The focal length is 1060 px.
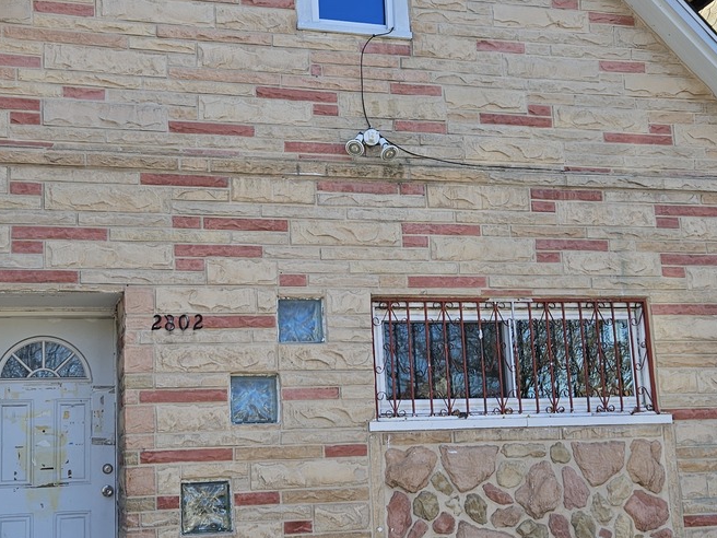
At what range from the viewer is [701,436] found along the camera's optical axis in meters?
7.68

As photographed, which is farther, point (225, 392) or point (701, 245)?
point (701, 245)

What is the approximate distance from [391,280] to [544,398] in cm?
141

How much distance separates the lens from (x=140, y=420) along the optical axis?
659 centimetres

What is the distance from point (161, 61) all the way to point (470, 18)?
2337mm

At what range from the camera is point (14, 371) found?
7.05 meters

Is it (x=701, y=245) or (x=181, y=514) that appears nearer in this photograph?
(x=181, y=514)

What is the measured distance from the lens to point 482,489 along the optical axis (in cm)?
717

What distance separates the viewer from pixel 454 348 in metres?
7.45

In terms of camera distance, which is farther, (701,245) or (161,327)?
(701,245)

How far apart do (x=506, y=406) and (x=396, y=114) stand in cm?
221

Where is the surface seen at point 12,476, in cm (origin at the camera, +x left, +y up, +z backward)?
(229, -137, -691)

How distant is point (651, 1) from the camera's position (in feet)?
26.8

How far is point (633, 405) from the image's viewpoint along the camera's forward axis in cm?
771

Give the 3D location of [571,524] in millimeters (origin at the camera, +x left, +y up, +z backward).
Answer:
(-1467, -1766, -7284)

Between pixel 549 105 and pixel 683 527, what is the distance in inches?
126

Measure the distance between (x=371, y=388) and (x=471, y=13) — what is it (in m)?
2.93

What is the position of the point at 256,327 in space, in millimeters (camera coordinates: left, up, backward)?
(674, -387, -6939)

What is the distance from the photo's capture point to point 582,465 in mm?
7394

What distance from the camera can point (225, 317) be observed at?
6.89m

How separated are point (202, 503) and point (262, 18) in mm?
3358
